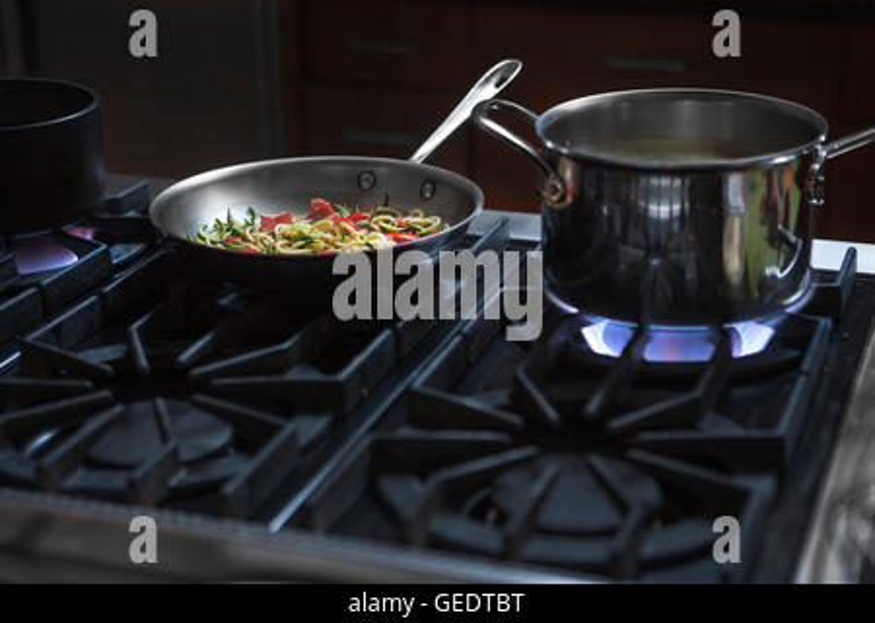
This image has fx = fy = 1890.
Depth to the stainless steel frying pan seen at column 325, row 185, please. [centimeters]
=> Depth: 157.0 cm.
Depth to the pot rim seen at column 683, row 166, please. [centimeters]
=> Depth: 125.0 cm.
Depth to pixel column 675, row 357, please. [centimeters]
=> Depth: 131.6 cm.
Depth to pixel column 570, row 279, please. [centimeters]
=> Depth: 133.8 cm.
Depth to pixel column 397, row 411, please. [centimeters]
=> Depth: 126.3 cm.
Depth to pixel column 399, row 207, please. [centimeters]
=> Depth: 155.2 cm.
